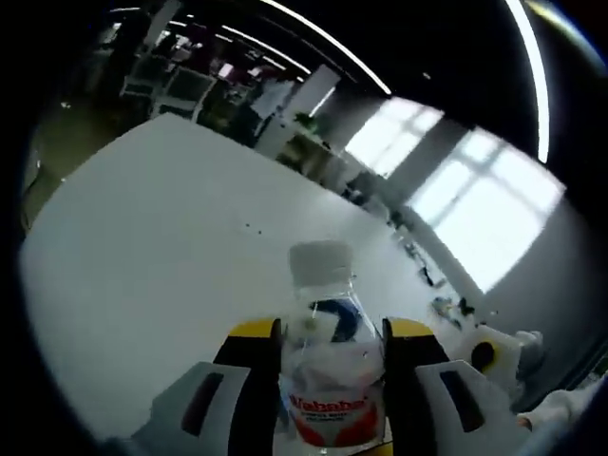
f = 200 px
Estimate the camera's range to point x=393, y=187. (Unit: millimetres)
It's about 2764 mm away.
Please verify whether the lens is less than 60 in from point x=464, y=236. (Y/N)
N
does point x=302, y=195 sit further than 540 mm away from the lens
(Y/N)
Y
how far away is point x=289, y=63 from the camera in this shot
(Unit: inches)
154.7 in from the camera.
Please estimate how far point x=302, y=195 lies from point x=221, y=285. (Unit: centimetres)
Approximately 58.3 cm.
